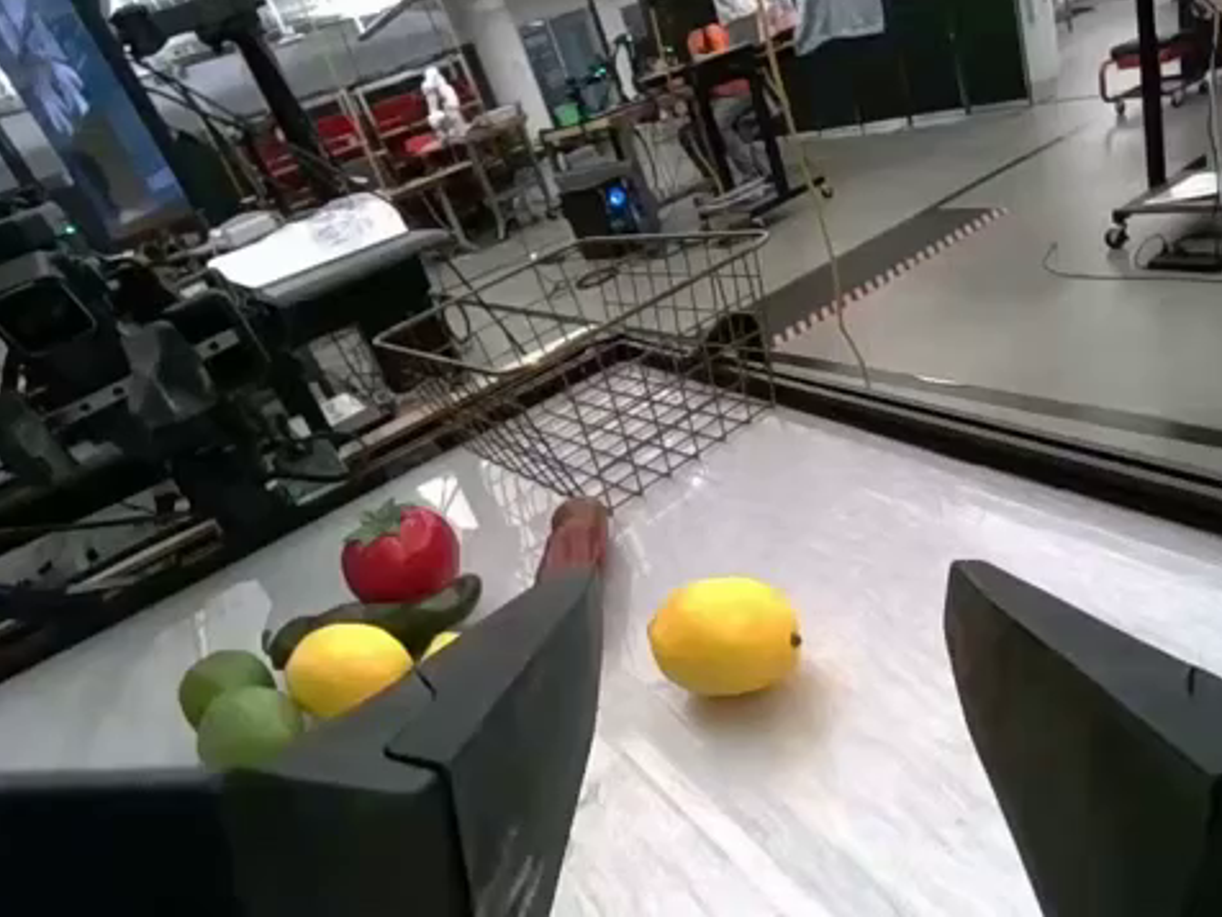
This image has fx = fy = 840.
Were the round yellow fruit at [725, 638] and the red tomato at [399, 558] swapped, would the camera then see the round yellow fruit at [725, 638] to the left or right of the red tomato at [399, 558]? left
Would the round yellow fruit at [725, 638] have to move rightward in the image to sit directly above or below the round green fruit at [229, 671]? no
